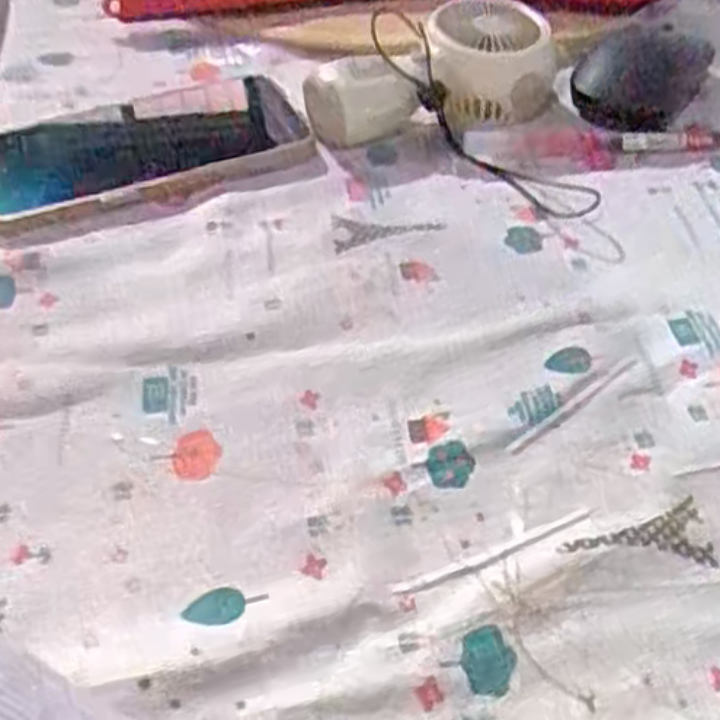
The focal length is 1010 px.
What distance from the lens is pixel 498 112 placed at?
0.509 metres

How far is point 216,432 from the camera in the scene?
36.9 cm

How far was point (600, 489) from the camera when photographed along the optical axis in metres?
0.347

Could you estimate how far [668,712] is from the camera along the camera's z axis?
0.291 m

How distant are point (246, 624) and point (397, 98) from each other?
0.944 ft

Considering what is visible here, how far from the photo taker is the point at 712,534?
0.335 meters

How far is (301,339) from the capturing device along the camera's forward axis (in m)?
0.404

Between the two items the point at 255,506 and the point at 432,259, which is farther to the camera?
the point at 432,259

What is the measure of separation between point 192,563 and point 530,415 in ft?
0.436

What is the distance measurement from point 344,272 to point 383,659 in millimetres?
182

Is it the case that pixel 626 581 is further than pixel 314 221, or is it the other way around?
pixel 314 221

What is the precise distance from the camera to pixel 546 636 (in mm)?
308

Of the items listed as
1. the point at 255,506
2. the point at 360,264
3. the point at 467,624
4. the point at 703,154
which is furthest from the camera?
the point at 703,154

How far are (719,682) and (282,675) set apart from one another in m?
0.129

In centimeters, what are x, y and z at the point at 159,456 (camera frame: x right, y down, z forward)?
(-7.1, 3.4, 36.2)

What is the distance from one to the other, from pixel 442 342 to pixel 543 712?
6.14 inches

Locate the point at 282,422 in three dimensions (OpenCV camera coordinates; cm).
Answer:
(-2.8, 2.3, 37.2)

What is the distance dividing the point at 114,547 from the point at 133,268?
5.61 inches

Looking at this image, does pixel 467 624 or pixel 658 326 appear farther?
pixel 658 326

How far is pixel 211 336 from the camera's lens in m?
0.405

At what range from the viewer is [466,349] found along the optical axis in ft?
1.311

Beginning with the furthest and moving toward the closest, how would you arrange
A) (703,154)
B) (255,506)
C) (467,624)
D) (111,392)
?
(703,154) → (111,392) → (255,506) → (467,624)

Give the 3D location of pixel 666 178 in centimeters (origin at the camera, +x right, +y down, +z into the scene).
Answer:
(15.0, -8.9, 48.7)
